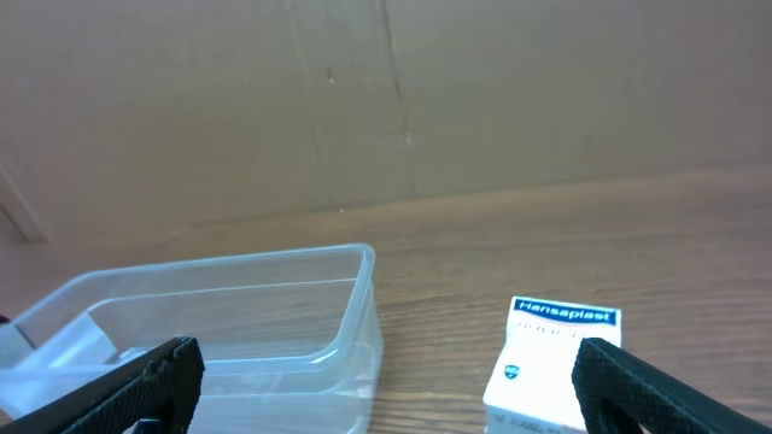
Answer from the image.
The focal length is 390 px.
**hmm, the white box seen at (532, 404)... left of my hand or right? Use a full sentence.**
To center on the white box seen at (532, 404), the arm must translate right.

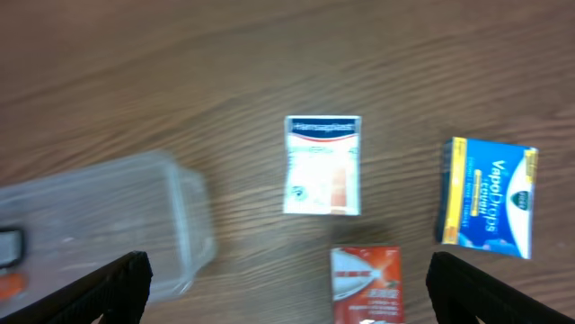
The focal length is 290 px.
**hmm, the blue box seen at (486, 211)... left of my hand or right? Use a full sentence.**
To center on the blue box seen at (486, 211), the arm must translate right.

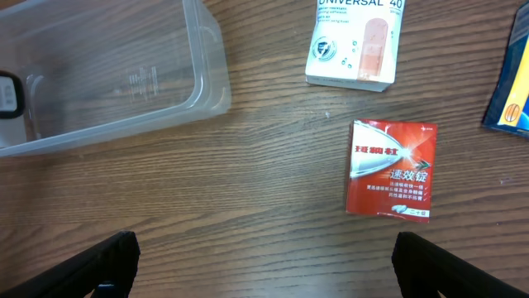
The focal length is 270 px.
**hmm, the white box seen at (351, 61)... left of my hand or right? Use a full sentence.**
To center on the white box seen at (351, 61), the arm must translate right.

